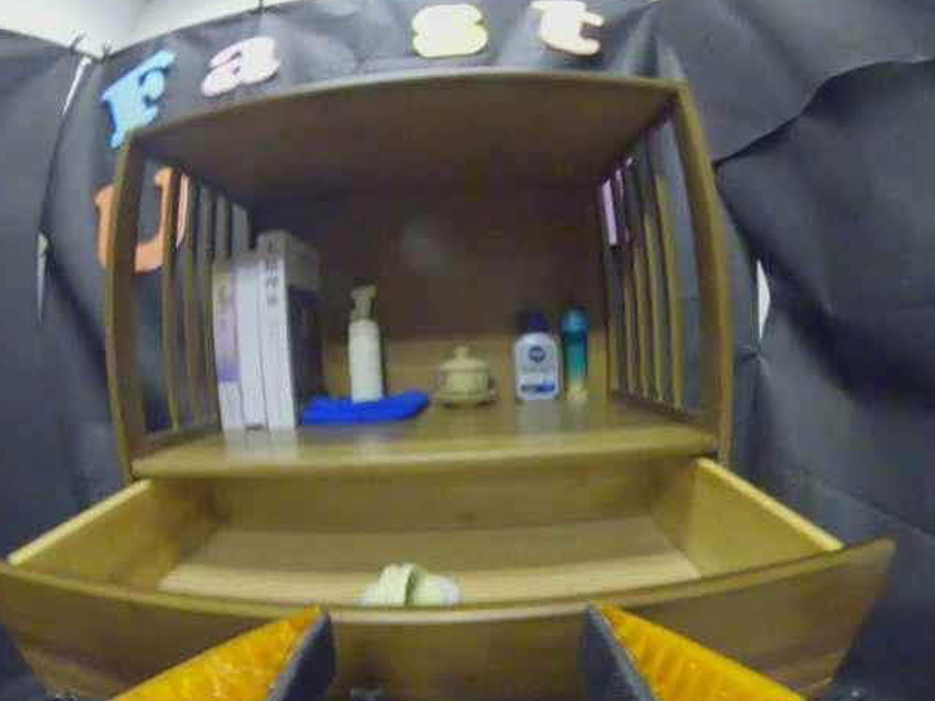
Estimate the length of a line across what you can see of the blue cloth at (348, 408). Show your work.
Real size ≈ 16.0 cm
Edge pixels: (302, 413), (429, 402)
Size in the image = √((429 - 302)² + (413 - 402)²) = 127 px
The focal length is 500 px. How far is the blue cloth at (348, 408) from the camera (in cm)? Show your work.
Depth = focal length · real size / size in the image = 500 · 16.0 / 127 = 63.0 cm
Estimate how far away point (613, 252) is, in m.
0.644
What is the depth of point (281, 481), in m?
0.490
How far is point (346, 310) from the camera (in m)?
0.711
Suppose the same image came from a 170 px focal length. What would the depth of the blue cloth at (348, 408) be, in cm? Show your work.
Depth = focal length · real size / size in the image = 170 · 16.0 / 127 = 21.4 cm
